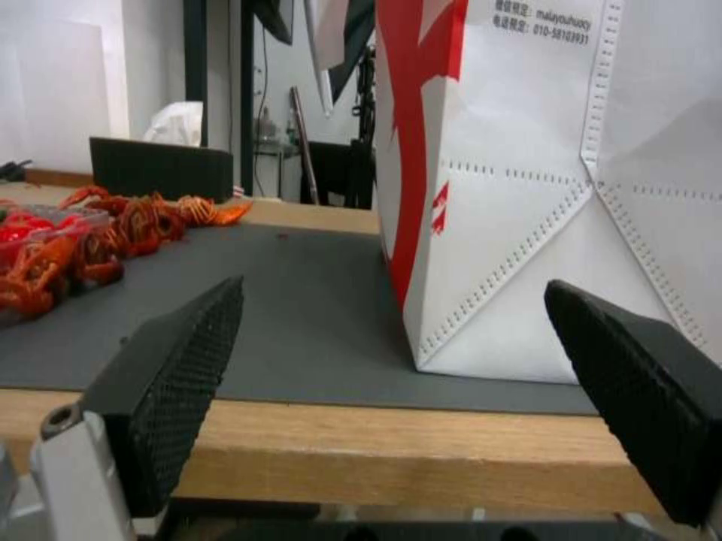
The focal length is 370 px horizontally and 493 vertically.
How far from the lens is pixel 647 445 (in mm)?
79

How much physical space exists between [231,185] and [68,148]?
327 mm

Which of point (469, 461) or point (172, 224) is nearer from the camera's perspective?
point (469, 461)

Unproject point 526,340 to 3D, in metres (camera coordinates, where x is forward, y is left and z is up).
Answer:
(0.221, -0.100, -0.033)

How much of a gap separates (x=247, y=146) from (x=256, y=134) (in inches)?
18.67

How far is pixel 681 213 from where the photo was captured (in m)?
0.216

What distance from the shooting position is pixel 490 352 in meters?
0.220

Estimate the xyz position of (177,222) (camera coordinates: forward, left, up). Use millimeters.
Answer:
(448, 229, 42)

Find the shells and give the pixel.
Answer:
(113,225)

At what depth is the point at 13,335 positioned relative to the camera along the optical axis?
0.218 m

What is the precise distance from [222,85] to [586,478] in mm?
1256

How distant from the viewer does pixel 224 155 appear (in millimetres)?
710

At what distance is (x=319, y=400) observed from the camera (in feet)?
0.615

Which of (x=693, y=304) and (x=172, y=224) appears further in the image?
(x=172, y=224)

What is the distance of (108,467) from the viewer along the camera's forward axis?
0.064m

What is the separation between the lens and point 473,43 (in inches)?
7.64

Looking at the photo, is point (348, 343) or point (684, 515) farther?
point (348, 343)

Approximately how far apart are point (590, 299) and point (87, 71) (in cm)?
90.3
